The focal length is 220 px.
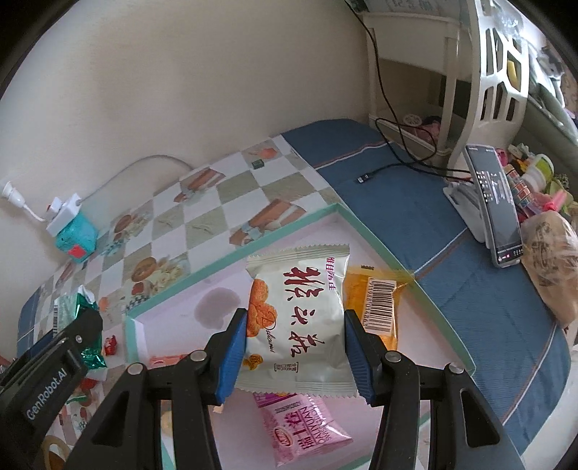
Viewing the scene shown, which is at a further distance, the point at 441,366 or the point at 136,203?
the point at 136,203

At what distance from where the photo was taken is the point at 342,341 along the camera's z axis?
4.17 inches

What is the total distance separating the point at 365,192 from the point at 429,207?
9.5cm

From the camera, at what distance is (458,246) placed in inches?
8.83

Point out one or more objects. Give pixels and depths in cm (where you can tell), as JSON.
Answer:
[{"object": "blue cloth", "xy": [415, 203], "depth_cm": 27.2}, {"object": "pink packet", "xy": [303, 427], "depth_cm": 12.4}, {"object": "white packet", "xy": [300, 311], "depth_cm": 11.3}, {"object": "orange packet", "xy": [376, 304], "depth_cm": 16.0}, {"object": "phone", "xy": [497, 203]}, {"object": "black cable", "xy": [394, 163]}]

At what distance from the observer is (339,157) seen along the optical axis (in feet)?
1.16

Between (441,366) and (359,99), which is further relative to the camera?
(359,99)

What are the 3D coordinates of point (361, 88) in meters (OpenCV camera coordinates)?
(0.167, -0.405, 0.412)

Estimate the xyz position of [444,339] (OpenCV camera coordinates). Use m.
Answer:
(0.140, 0.078, 0.160)

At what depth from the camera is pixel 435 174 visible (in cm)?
29.5

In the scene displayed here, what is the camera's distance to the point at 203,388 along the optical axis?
6.2 cm

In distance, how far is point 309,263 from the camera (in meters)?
0.12

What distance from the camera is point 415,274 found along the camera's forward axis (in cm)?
21.7

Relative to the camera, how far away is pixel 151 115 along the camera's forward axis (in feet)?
0.94

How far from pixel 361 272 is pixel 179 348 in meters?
0.20

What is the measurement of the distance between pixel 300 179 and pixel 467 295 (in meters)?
0.28

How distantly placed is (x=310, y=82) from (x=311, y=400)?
53.1cm

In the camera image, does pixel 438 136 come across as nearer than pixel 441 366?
No
